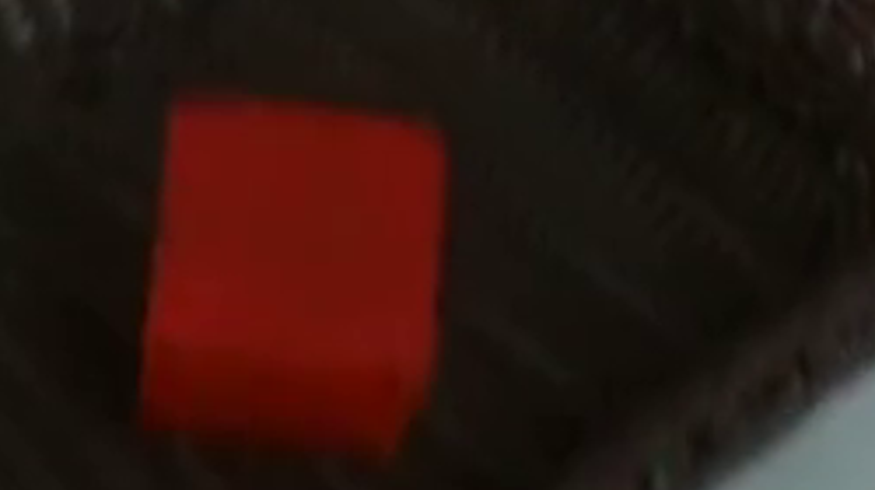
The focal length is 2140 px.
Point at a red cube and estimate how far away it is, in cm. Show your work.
Position in the image: (302, 215)
Edge pixels: (280, 443), (317, 105)
Size in the image = √((317 - 280)² + (443 - 105)²) = 340 px
Real size ≈ 6.3 cm
Distance from the camera = focal length × real size / size in the image = 2140 × 6.3 / 340 = 39.7 cm
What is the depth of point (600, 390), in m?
0.42
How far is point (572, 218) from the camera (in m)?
0.43
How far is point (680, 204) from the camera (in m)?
0.44
